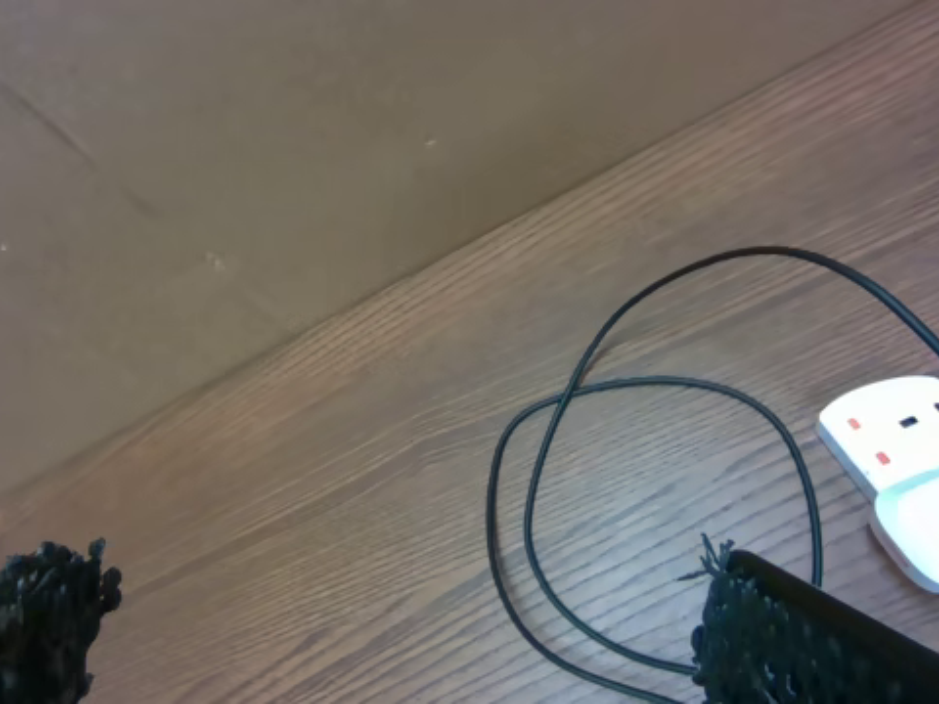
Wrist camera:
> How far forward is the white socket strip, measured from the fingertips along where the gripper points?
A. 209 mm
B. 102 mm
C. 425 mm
A
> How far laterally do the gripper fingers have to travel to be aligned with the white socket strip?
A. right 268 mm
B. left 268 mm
A
